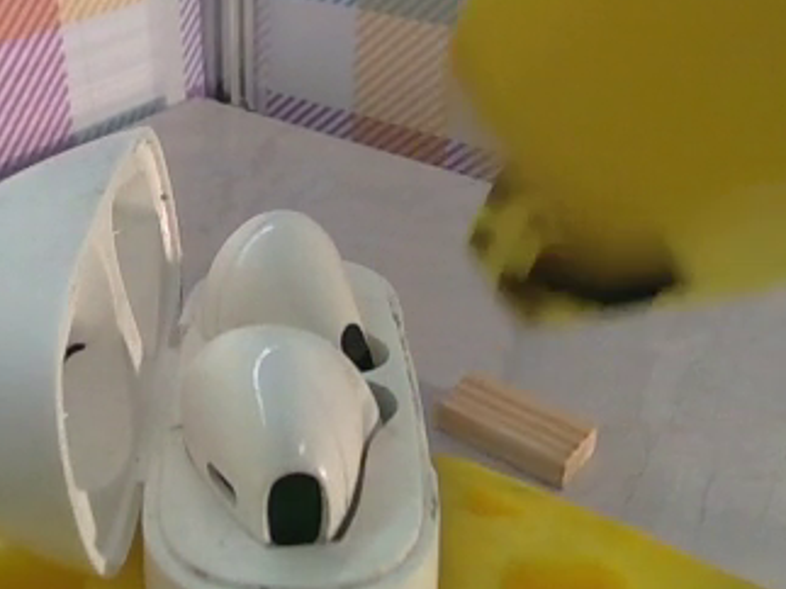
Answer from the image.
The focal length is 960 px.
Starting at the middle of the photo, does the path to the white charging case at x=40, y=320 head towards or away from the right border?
Away from.
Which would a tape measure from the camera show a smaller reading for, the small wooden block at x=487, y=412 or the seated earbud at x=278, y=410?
The seated earbud.
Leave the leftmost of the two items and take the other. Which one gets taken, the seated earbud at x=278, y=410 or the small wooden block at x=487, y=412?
The small wooden block.
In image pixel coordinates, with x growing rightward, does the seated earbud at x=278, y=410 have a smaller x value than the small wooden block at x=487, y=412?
Yes.
